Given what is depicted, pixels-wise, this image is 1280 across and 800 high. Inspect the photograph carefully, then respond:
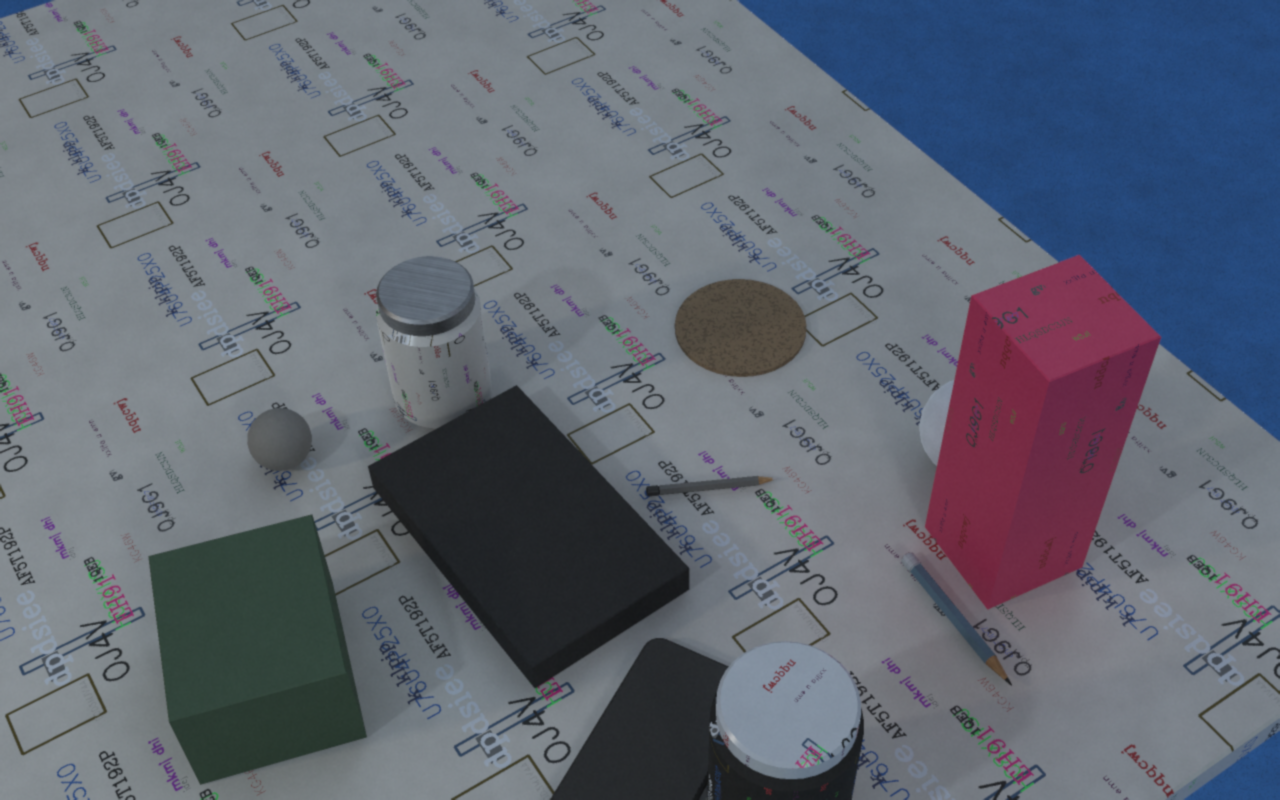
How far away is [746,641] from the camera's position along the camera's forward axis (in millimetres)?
941

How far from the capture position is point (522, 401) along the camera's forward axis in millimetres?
1043

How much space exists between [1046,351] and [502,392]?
0.419 m

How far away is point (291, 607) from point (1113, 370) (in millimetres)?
479

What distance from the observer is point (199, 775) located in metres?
0.875

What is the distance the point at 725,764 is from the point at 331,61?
2.686 ft

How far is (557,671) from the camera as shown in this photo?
925mm

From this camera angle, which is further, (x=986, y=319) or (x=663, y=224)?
(x=663, y=224)

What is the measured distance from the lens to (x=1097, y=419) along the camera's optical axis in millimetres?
844

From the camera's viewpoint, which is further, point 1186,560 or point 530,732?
point 1186,560

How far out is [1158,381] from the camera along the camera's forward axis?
107.7 centimetres

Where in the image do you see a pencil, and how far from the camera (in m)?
(706, 485), 1.015 m

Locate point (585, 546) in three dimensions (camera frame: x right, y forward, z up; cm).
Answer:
(-3.5, 96.0, -9.3)

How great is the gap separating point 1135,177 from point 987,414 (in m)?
1.639

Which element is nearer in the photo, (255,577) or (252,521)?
(255,577)

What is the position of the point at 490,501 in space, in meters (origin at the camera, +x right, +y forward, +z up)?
(-0.097, 0.986, -0.066)

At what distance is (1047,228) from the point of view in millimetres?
2286

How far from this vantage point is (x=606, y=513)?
0.977m
